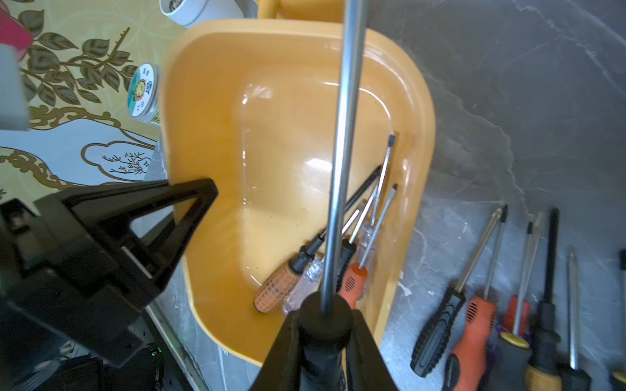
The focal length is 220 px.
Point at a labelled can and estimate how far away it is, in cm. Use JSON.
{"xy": [142, 102], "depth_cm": 31.2}
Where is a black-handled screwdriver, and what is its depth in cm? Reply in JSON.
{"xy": [431, 344], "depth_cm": 17.8}
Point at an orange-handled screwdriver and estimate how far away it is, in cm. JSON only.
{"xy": [355, 277], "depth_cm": 18.8}
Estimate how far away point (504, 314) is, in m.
0.170
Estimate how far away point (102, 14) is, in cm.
35.5
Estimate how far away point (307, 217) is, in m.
0.217
